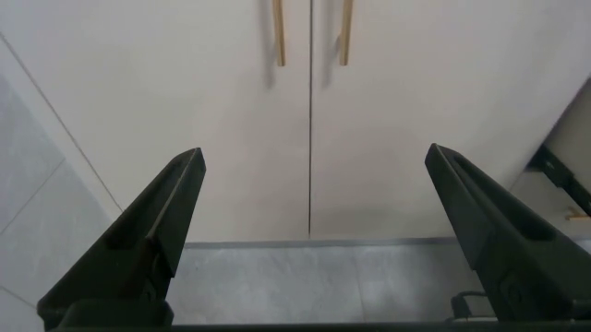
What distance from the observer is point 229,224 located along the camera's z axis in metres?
0.648

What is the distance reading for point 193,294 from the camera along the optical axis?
73.2 cm

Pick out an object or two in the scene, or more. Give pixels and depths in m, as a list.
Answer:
- cabinet doors (388, 138): 0.483 m

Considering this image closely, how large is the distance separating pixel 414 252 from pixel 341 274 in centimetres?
20.9

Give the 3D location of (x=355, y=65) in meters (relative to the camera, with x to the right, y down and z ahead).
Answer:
(0.082, -0.138, 0.395)

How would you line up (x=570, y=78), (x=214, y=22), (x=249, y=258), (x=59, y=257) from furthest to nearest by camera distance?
(x=249, y=258)
(x=59, y=257)
(x=570, y=78)
(x=214, y=22)

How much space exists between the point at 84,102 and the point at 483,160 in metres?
0.649

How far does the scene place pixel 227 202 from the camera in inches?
23.40

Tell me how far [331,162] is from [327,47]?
0.658 feet

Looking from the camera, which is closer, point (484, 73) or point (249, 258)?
point (484, 73)

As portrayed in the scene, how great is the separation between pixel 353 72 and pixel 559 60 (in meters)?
0.274

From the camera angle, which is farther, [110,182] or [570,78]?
[110,182]

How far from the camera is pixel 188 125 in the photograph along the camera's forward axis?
1.523 feet

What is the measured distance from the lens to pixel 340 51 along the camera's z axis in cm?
37.9

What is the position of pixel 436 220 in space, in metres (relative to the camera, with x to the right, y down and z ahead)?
(0.308, 0.110, 0.647)

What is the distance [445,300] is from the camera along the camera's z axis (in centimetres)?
71.1

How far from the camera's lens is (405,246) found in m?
0.811

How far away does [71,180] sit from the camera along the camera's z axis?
0.550 meters
